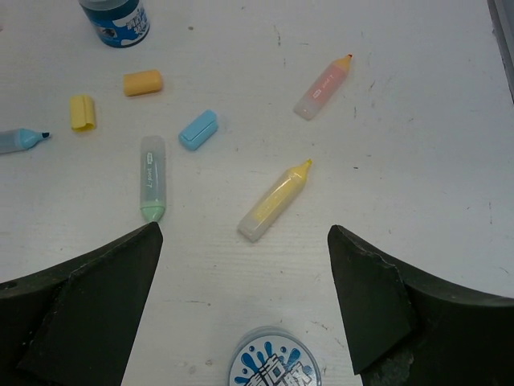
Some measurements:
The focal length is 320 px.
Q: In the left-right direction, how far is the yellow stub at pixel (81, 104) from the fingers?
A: left by 184 millimetres
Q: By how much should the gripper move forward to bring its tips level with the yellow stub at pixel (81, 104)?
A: 207 millimetres
